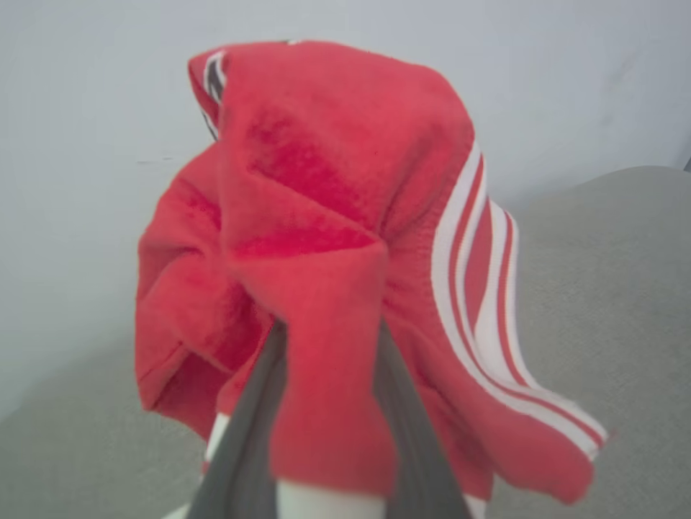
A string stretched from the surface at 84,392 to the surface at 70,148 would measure 263 millimetres.
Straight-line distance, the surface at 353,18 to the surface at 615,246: 445 millimetres.
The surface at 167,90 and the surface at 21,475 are 398 millimetres apart.
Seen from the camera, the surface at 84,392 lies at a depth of 372 millimetres.
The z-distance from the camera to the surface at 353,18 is 390 millimetres.
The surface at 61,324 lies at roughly 488 millimetres from the camera.
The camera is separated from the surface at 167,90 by 369 millimetres.
